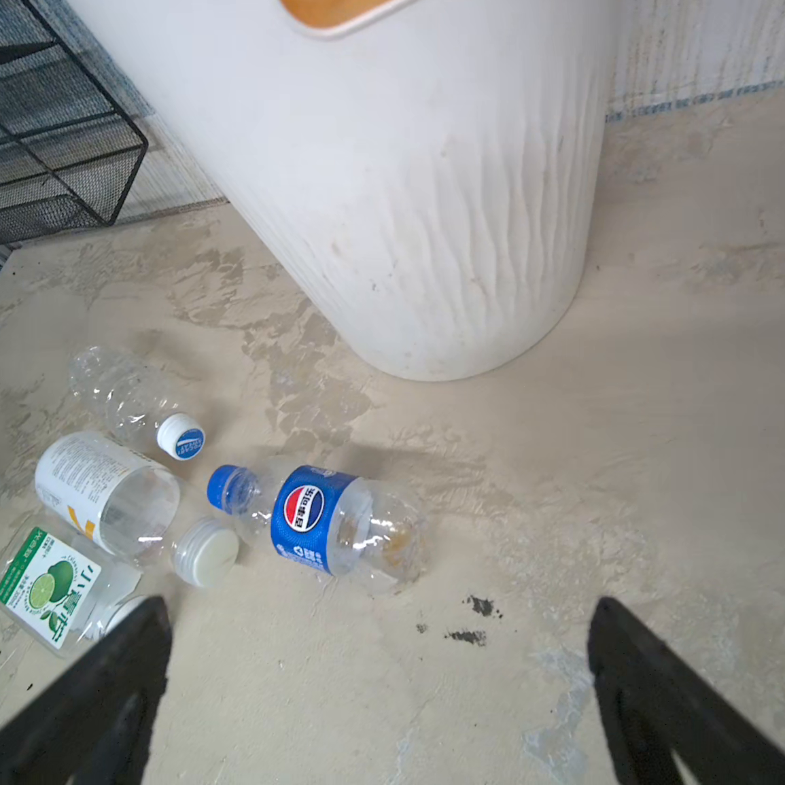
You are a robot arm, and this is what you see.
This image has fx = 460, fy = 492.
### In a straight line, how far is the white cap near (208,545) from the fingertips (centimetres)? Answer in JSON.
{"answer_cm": 23.9}

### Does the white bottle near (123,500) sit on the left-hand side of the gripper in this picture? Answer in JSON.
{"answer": true}

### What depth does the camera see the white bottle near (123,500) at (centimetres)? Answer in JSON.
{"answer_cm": 33.1}

